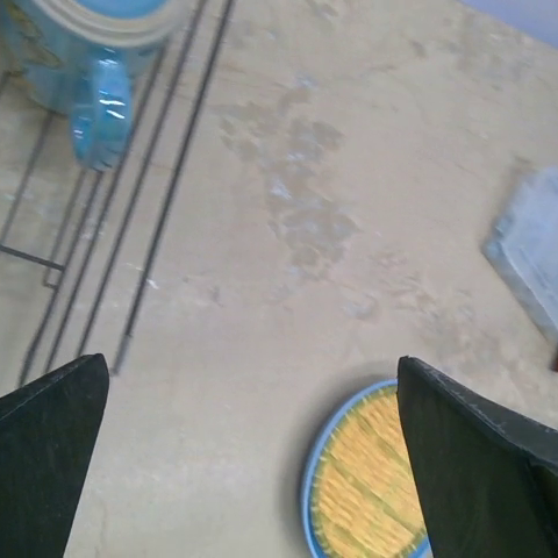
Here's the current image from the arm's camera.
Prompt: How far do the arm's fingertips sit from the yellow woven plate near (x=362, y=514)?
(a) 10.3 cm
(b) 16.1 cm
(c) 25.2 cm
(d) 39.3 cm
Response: d

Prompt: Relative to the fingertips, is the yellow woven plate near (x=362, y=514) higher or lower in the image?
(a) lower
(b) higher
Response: a

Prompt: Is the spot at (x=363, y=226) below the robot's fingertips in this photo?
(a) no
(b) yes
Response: a

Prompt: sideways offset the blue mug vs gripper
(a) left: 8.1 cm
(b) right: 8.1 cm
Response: a

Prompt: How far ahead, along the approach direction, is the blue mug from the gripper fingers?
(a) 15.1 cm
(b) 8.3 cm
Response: a

